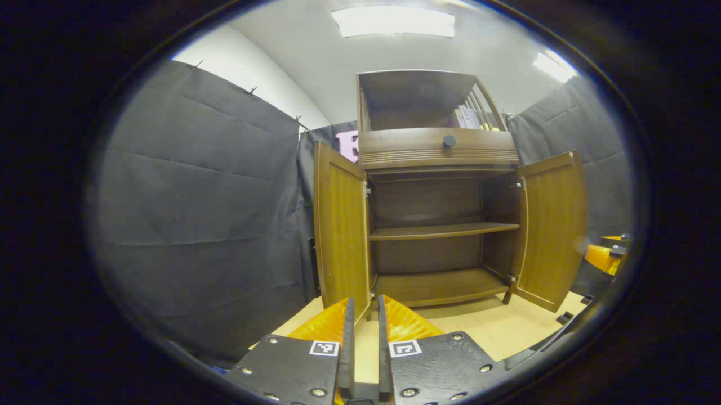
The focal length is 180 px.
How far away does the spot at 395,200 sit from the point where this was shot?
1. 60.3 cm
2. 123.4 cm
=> 1
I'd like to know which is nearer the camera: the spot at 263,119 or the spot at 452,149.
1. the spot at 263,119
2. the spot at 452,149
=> 2
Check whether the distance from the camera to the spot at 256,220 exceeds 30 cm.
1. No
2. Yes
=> 2
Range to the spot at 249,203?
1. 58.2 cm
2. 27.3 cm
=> 1
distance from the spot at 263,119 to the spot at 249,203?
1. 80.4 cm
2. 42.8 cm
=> 2
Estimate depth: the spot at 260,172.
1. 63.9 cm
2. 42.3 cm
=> 1
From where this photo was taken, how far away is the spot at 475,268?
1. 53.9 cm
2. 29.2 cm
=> 1
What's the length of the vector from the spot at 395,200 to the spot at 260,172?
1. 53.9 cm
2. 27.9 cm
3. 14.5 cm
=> 1
